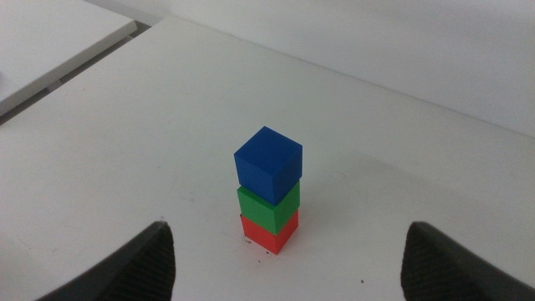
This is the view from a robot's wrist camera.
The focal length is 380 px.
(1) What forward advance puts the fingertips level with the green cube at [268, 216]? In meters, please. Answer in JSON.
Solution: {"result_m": 0.252}
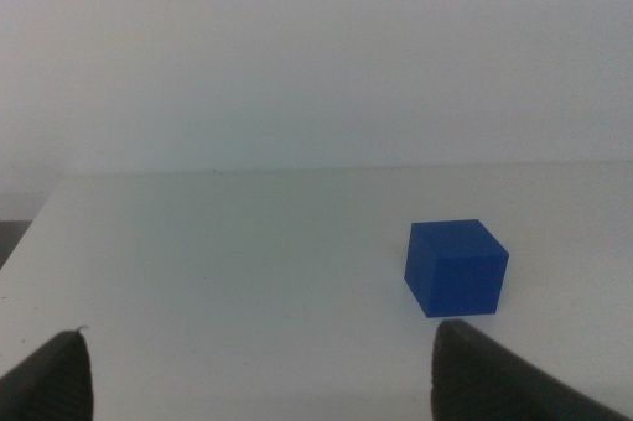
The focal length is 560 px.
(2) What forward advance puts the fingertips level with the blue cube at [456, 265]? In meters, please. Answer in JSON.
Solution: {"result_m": 0.244}
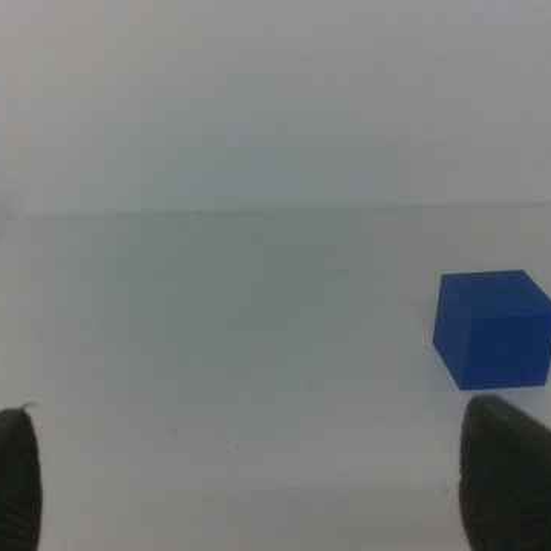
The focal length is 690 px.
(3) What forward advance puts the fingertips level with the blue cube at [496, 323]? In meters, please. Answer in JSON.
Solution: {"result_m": 0.245}
